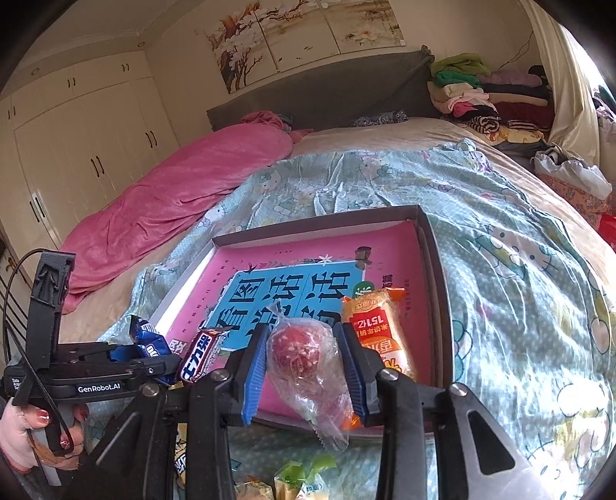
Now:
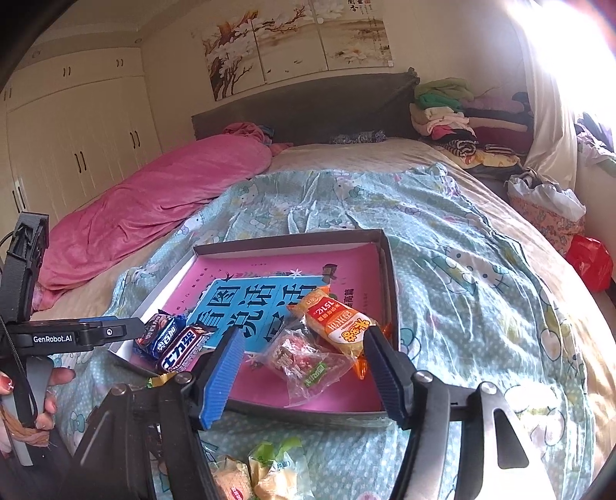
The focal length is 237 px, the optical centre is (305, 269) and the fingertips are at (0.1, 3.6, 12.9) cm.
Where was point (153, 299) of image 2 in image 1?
[172, 298]
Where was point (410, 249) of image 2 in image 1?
[450, 229]
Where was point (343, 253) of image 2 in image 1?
[377, 233]
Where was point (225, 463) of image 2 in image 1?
[245, 487]
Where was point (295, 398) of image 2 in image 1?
[328, 408]
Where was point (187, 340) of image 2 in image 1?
[203, 345]
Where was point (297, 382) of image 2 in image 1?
[330, 389]
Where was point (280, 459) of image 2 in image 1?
[311, 481]
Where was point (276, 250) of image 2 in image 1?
[302, 235]
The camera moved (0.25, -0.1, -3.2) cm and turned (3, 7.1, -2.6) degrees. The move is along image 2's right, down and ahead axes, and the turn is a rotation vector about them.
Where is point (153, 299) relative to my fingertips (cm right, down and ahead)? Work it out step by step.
Same point in image 1: (172, 298)
Lens distortion: too large to triangulate
Depth ~ 28.0 cm
Right of the camera ~ -21.3 cm
Down from the camera ~ 4.3 cm
From the fingertips = (right, down, depth) - fingertips = (-21.3, 4.3, 28.0) - (0.1, 3.6, 12.9) = (-21.4, 0.7, 15.1) cm
Between the fingers? no
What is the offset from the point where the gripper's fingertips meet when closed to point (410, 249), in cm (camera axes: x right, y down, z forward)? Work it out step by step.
Same point in image 1: (450, 229)
Lens distortion: too large to triangulate
Depth ~ 28.3 cm
Right of the camera ~ 13.5 cm
Down from the camera ~ -2.5 cm
From the fingertips = (right, down, depth) - fingertips = (13.5, -2.5, 28.3) - (0.1, 3.6, 12.9) = (13.4, -6.1, 15.4) cm
Between the fingers? no
